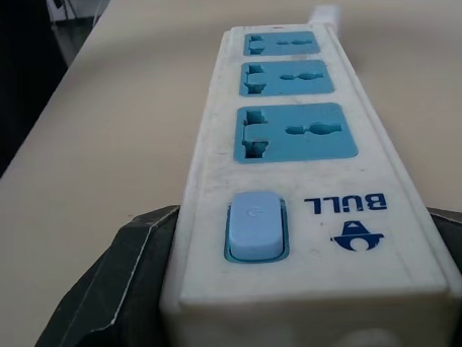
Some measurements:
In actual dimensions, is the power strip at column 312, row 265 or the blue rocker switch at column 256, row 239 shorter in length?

The blue rocker switch

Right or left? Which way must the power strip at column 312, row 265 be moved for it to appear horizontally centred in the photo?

Left

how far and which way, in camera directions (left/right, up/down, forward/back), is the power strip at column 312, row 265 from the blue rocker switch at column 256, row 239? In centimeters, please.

Right: 1.0 centimetres; down: 0.4 centimetres; back: 0.2 centimetres

